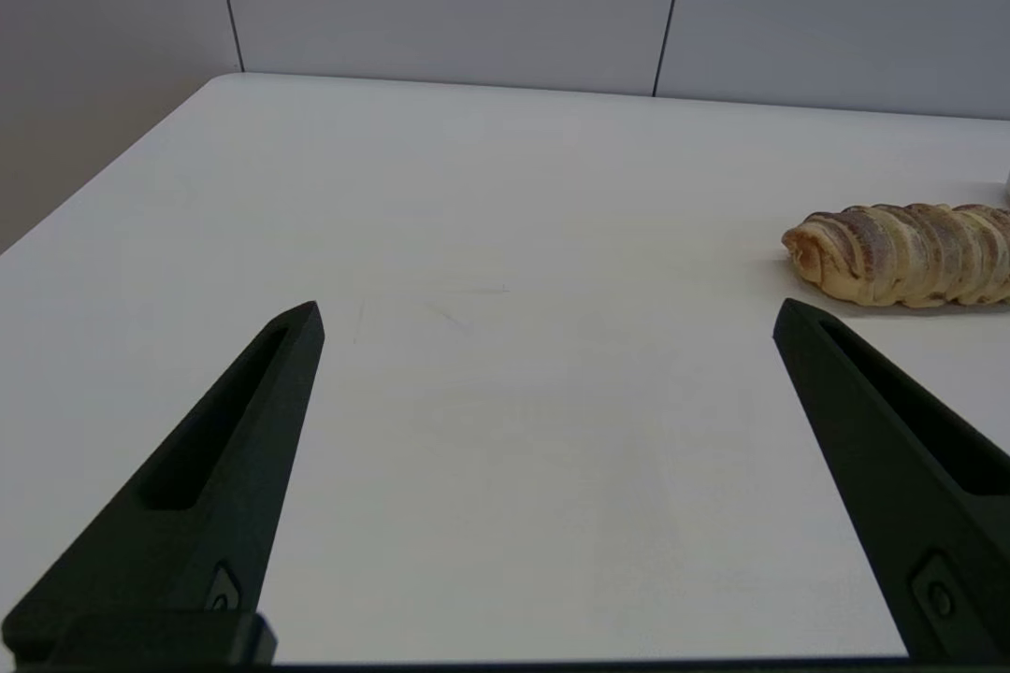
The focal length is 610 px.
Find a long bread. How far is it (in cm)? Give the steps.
Position in the image: (926, 253)
Edges: (925, 204), (925, 307)
Size in the image = 307 - 204 = 103 px
True size ≈ 5.9 cm
Distance = focal length · true size / size in the image = 610 · 5.9 / 103 = 34.9 cm
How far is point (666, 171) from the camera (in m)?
0.466
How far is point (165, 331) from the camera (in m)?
0.296
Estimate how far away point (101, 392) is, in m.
0.263
